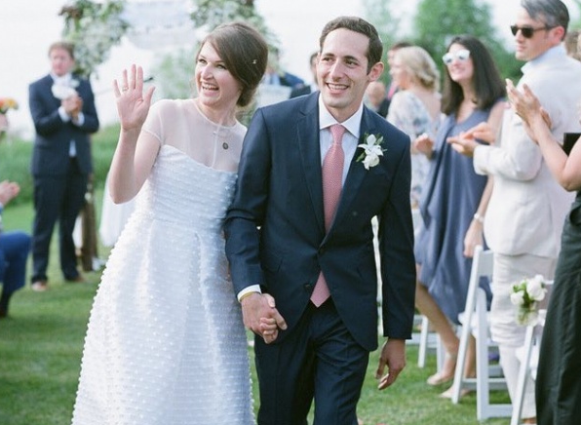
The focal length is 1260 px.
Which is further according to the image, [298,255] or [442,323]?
[442,323]

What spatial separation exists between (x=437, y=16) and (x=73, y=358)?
1284 centimetres

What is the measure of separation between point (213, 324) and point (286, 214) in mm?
469

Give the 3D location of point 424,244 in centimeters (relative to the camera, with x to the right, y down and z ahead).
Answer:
(89, 21, 841)

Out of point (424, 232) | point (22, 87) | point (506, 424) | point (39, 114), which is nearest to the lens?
point (506, 424)

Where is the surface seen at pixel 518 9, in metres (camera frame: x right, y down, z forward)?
(1.14, -1.02, 6.33)

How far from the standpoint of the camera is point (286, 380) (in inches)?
178

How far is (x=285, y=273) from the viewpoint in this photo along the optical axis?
445cm

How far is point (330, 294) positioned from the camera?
443 centimetres

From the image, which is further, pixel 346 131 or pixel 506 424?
pixel 506 424

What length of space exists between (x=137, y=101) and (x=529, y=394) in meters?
3.51

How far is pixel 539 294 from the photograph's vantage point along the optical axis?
595 centimetres

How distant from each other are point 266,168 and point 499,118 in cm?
343

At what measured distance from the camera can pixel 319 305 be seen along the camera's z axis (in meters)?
4.45

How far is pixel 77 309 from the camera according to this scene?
453 inches

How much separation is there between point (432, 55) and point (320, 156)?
53.2ft

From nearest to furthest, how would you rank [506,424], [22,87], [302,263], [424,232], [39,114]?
[302,263] < [506,424] < [424,232] < [39,114] < [22,87]

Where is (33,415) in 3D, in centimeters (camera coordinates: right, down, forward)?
(-154, 122, 751)

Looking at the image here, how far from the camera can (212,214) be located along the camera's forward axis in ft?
15.0

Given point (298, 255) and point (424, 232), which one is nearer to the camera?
point (298, 255)

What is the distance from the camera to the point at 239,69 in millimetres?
4566

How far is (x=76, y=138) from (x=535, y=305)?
7502mm

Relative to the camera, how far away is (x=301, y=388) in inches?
179
